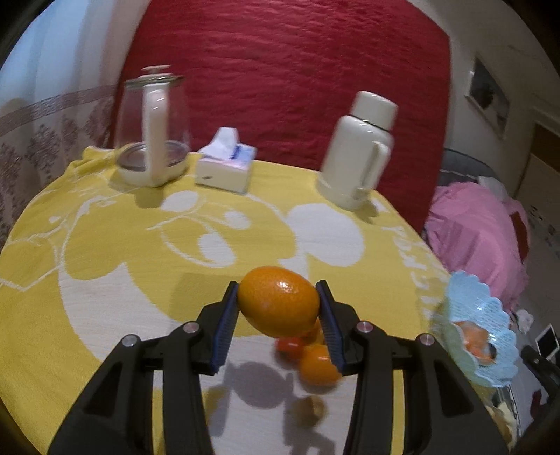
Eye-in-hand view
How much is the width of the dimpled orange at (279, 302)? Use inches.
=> 1.8
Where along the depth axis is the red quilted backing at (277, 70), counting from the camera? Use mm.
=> 716
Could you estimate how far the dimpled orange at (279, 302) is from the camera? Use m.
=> 0.102
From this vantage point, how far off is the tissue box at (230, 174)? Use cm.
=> 35.8
